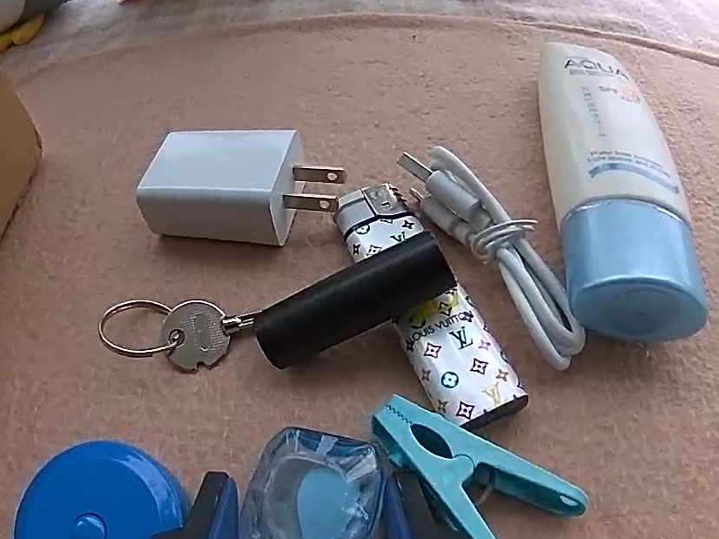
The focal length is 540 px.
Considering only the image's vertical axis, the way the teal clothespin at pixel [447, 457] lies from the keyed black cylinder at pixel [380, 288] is down.
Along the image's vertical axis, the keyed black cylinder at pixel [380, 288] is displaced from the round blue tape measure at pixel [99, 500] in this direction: up.
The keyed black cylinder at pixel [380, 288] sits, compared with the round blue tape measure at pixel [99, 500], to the right in the photo.
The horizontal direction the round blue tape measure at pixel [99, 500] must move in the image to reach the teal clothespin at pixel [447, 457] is right.
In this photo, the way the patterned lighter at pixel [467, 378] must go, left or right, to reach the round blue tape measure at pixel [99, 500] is left.
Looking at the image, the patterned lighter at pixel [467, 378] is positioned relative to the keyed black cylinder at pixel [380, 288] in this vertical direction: down.
